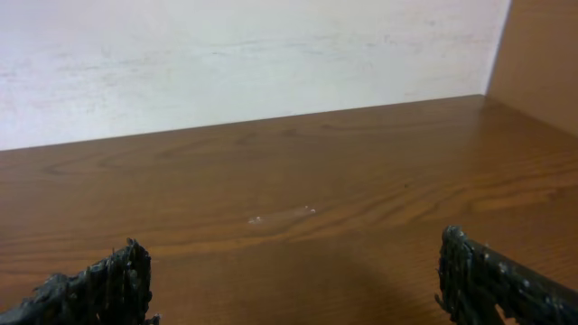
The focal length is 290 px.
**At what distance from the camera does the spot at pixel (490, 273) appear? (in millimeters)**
70 millimeters from the camera.

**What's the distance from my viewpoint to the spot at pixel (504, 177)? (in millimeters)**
Roughly 391 millimeters from the viewpoint.

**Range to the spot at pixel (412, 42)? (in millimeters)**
Maybe 581 millimeters.

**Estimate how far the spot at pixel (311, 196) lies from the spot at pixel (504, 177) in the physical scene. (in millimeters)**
roughly 263 millimeters

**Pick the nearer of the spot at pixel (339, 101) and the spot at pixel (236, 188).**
The spot at pixel (236, 188) is nearer.

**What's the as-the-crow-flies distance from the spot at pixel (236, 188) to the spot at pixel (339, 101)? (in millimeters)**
Roughly 322 millimeters.

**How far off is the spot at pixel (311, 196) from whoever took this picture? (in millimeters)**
The depth is 385 millimeters.

